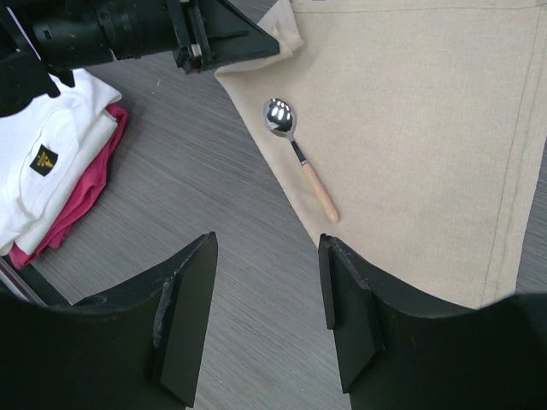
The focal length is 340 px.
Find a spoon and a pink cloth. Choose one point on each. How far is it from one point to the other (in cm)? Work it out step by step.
Spoon: pixel (279, 117), depth ≈ 40.6 cm
Pink cloth: pixel (86, 192), depth ≈ 46.3 cm
Difference across the image ≈ 28.3 cm
Depth difference = 46.3 - 40.6 = 5.7 cm
Straight-line distance = sqrt(difference across the image^2 + depth difference^2) = sqrt(28.3^2 + 5.7^2) = 28.9 cm
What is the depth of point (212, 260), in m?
0.14
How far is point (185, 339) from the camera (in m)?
0.10
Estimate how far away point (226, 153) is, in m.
0.43
